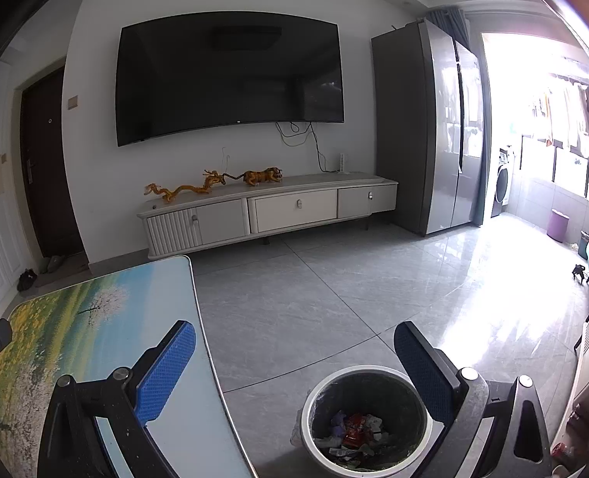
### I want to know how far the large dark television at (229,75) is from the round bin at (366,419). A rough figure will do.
178 centimetres

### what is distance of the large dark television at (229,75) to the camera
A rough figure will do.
122 centimetres

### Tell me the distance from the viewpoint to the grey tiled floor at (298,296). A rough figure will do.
110 centimetres

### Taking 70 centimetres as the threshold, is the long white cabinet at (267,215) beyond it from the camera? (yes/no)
yes

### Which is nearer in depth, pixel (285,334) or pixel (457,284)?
pixel (285,334)

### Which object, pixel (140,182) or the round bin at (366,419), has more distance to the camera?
pixel (140,182)

